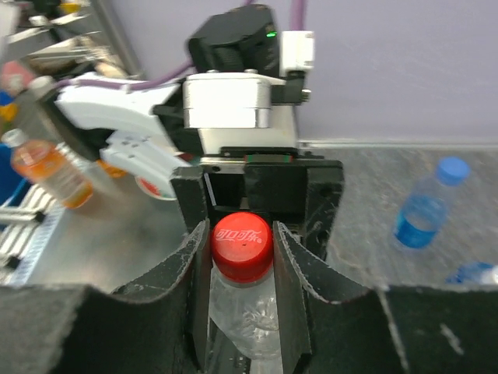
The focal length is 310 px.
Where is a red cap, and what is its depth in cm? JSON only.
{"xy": [243, 238], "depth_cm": 13.1}
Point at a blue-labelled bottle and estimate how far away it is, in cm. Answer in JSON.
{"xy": [424, 210], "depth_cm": 42.8}
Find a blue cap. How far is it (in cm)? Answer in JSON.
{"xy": [452, 171], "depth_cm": 36.8}
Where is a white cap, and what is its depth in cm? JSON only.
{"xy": [14, 138], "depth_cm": 55.4}
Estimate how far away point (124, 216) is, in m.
0.666
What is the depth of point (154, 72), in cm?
67.8
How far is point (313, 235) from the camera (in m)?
0.194
